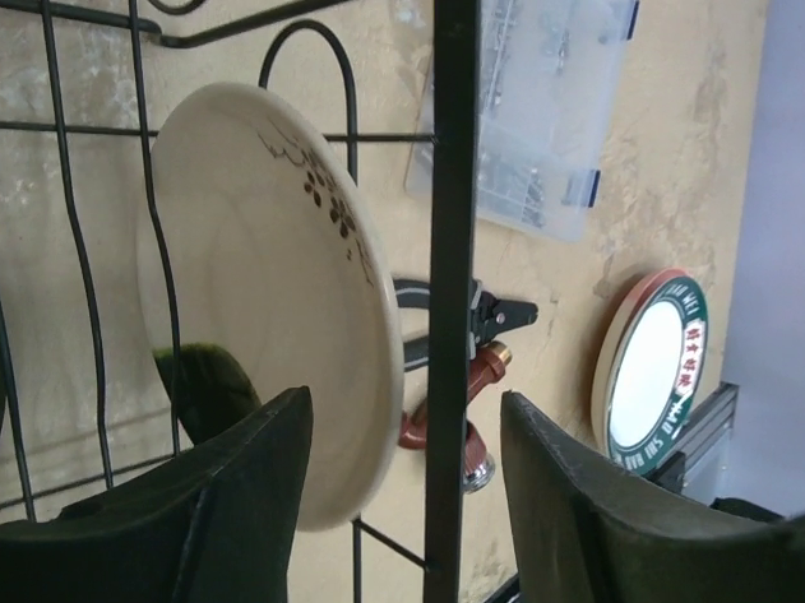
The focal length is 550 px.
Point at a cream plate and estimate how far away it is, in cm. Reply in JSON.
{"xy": [267, 293], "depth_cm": 18.2}
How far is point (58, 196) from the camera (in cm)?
20.7
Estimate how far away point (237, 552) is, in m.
0.091
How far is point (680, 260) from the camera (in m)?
0.622
